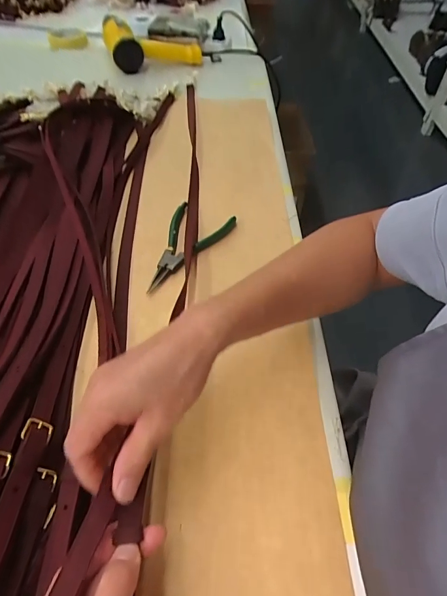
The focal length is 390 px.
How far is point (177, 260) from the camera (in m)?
0.515
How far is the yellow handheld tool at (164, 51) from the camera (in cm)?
96.2
